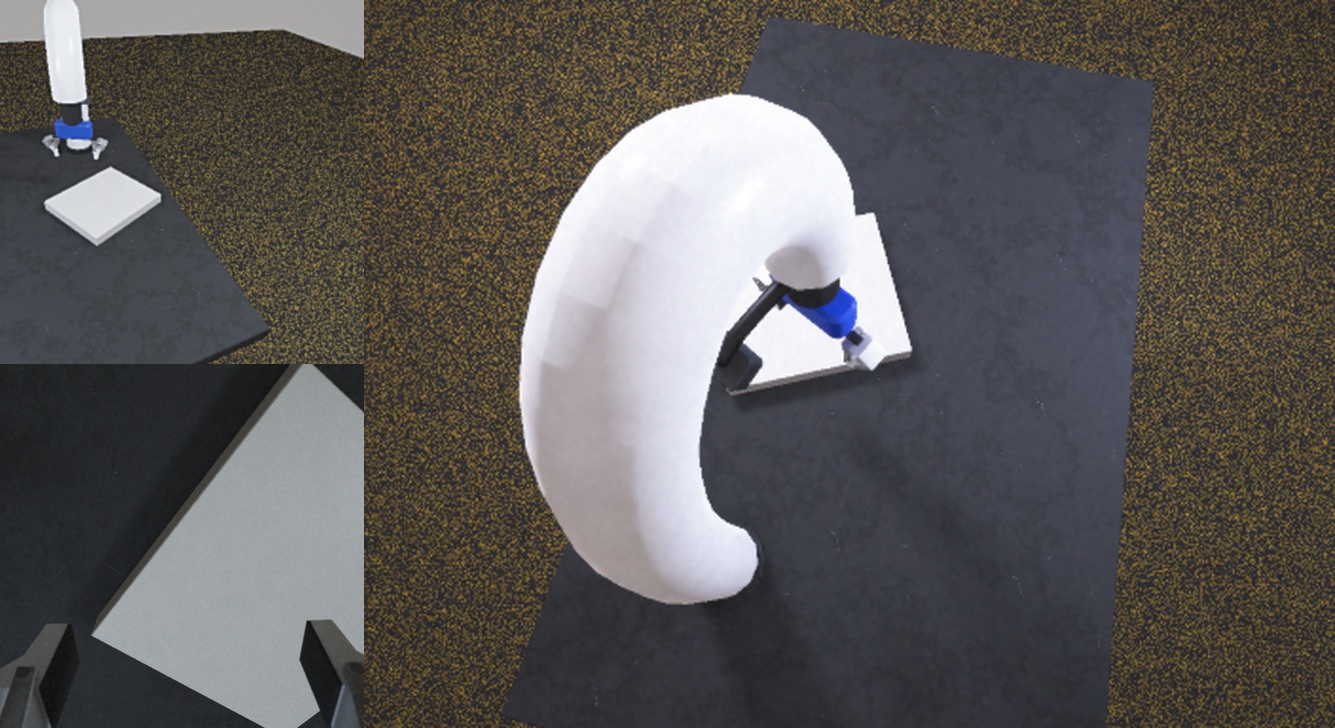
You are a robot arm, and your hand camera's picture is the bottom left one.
From the viewpoint of this photo, the box at [281, 556] is 23 cm away.
The scene depth at pixel [192, 382] is 21 cm.
Pixel [100, 446] lies at roughly 22 cm from the camera.
Relative to the camera, pixel [171, 488] sits at a depth of 24 cm.
